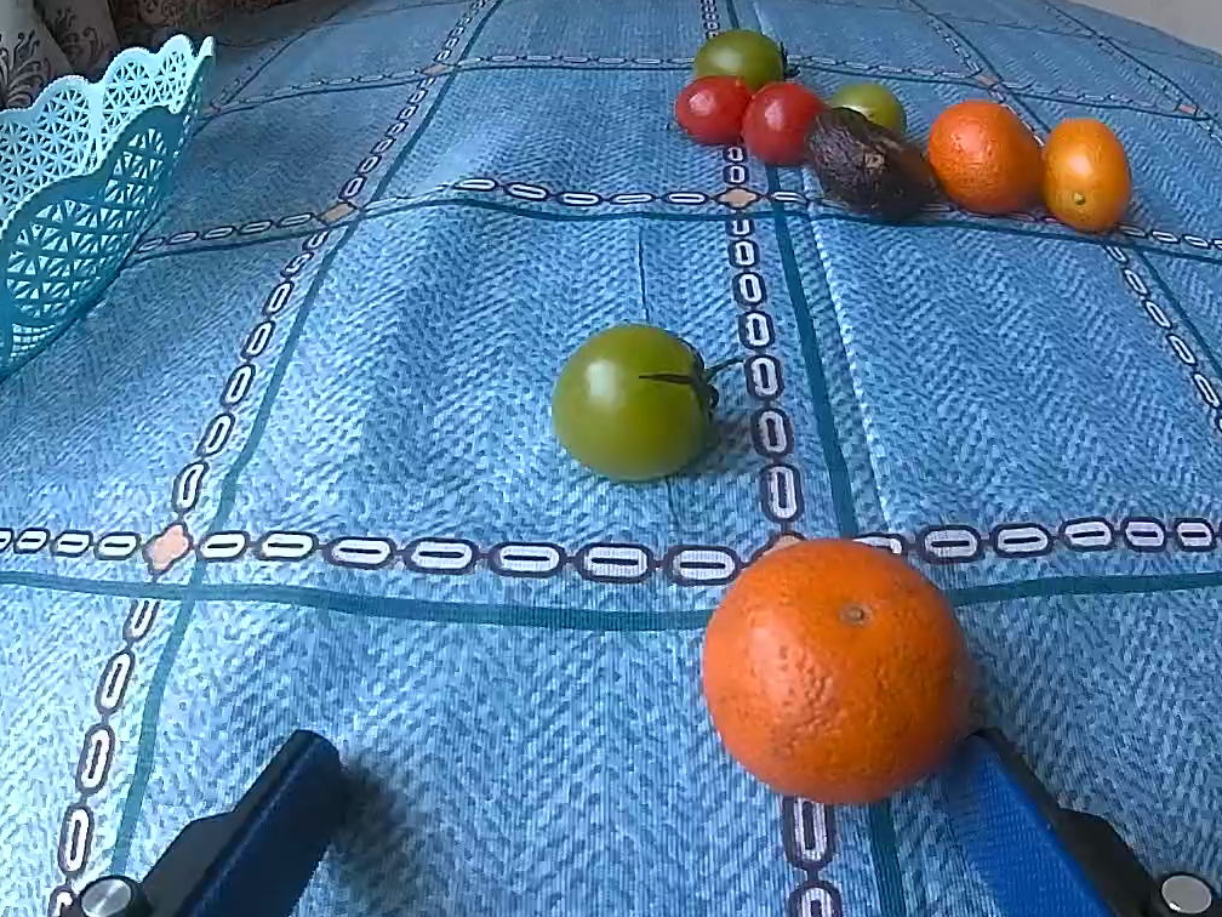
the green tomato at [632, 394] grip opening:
29mm
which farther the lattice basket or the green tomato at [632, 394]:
The lattice basket
